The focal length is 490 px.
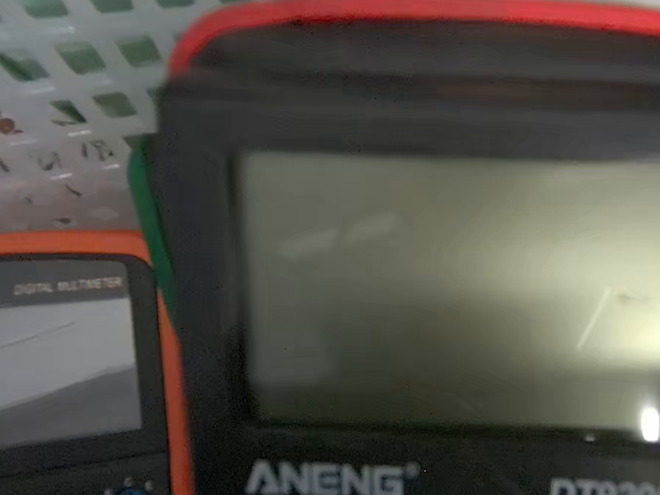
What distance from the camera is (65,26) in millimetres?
100

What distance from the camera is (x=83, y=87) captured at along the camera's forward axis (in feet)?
0.382

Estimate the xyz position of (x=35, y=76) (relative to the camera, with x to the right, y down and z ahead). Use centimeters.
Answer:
(-5.4, -3.0, 11.6)

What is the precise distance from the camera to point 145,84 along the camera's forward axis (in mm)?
117

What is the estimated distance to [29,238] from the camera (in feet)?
0.465

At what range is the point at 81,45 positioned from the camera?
0.108 m

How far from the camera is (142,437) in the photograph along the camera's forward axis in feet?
0.437

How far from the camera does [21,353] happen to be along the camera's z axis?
0.137 metres

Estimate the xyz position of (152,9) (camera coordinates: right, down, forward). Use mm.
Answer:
(-28, -37, 98)

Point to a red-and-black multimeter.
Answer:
(480, 310)

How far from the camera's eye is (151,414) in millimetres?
134

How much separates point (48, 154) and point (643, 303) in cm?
13.6

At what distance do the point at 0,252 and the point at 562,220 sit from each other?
0.437 ft
